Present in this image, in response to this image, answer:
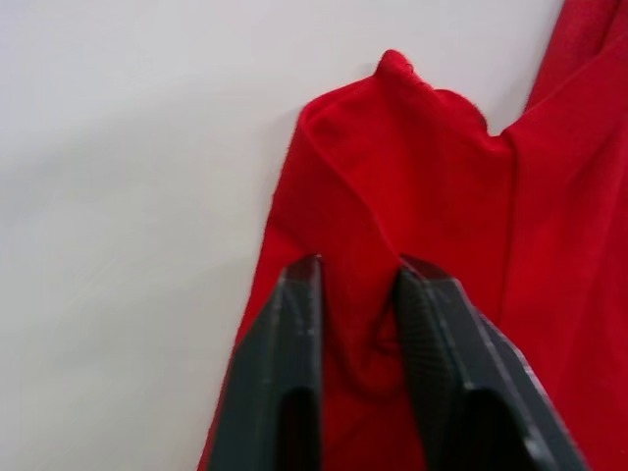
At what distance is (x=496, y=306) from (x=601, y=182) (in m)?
0.050

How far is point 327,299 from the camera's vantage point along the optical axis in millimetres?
84

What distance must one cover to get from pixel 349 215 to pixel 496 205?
0.140 feet

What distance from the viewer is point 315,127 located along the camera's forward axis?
0.103m

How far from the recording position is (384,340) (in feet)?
0.280

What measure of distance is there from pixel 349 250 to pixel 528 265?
5.0cm

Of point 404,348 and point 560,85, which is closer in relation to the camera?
point 404,348

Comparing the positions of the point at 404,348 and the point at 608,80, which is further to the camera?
the point at 608,80

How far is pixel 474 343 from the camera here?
62 mm

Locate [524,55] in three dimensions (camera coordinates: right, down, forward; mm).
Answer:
(67, -57, 122)

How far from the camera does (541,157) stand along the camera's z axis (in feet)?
0.347

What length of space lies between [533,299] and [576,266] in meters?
0.015

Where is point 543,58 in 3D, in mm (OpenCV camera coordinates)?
(72, -56, 120)

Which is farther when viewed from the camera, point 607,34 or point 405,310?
point 607,34

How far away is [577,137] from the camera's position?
109 millimetres

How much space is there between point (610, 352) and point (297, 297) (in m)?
0.084

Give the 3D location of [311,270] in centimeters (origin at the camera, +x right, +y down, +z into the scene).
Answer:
(-0.1, 0.7, 7.5)

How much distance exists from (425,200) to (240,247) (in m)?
0.052

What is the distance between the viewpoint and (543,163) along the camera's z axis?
10.6cm

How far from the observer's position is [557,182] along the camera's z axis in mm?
106

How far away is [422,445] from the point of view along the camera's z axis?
73mm
